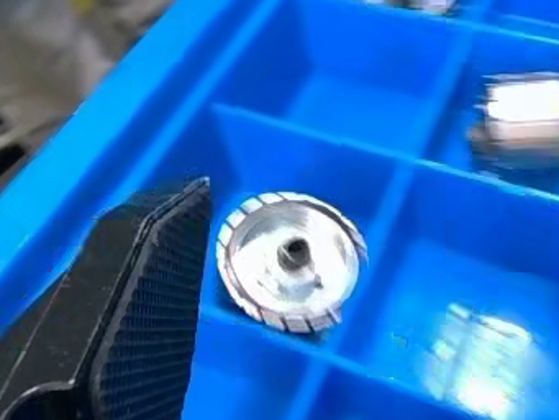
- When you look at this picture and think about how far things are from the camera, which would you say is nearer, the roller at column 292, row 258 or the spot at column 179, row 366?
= spot at column 179, row 366
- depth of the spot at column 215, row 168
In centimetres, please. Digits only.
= 16.9
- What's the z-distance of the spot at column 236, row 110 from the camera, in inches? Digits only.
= 6.3
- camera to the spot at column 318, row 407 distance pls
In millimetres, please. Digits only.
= 134
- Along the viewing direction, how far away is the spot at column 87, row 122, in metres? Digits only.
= 0.143
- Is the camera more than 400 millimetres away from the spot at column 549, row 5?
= no
